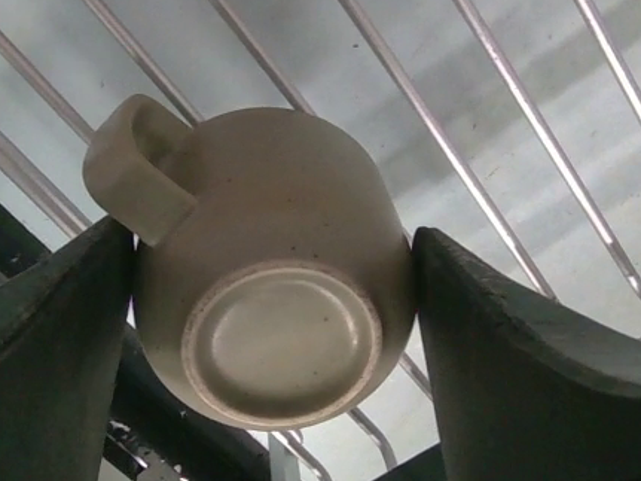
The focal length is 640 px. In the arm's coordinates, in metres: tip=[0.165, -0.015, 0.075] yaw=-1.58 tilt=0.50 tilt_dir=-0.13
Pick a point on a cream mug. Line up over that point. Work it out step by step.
Cream mug: at (274, 300)
Going straight down, the gripper lands at: (277, 243)
Gap right in the picture ≈ -0.003 m
Gap up in the picture ≈ 0.007 m, after correcting for the viewing angle (in raw pixels, the point is below the landing spot)
Picture right, in the arm's axes = (cos(yaw), sin(yaw)) = (cos(-1.58), sin(-1.58)) = (-0.009, -1.000)
Picture up, in the arm's axes = (-sin(yaw), cos(yaw)) = (1.000, -0.009)
Move = gap right · picture right + gap up · picture up = -0.003 · (-0.009, -1.000) + 0.007 · (1.000, -0.009) = (0.007, 0.003) m
New position = tip + move = (0.165, -0.015) + (0.007, 0.003) = (0.172, -0.012) m
Length of the move = √(0.007² + 0.003²) = 0.008 m
Lined up already (within 0.02 m)? 0.008 < 0.02, so yes
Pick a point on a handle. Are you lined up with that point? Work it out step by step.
Handle: at (143, 198)
Going straight down, the gripper lands at: (277, 243)
Gap right in the picture ≈ -0.026 m
Gap up in the picture ≈ 0.023 m
Picture right, in the arm's axes = (cos(yaw), sin(yaw)) = (cos(-1.58), sin(-1.58)) = (-0.009, -1.000)
Picture up, in the arm's axes = (-sin(yaw), cos(yaw)) = (1.000, -0.009)
Move = gap right · picture right + gap up · picture up = -0.026 · (-0.009, -1.000) + 0.023 · (1.000, -0.009) = (0.023, 0.026) m
New position = tip + move = (0.165, -0.015) + (0.023, 0.026) = (0.188, 0.011) m
Length of the move = √(0.023² + 0.026²) = 0.035 m
Lined up (within 0.02 m)? 0.035 ≥ 0.02, so no
